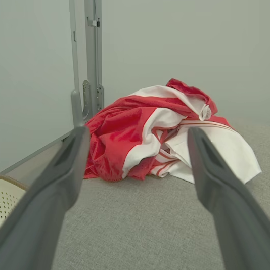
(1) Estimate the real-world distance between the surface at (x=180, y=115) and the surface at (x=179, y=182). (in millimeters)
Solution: It comes to 94 mm.
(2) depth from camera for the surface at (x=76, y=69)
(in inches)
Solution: It's 36.6 in away.
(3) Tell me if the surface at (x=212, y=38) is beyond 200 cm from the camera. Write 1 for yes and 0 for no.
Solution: 0
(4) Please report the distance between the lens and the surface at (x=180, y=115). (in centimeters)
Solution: Roughly 35.3 cm from the viewpoint.
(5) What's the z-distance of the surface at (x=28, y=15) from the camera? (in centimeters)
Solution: 67.1 cm from the camera.
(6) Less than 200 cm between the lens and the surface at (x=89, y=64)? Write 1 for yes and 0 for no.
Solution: 1
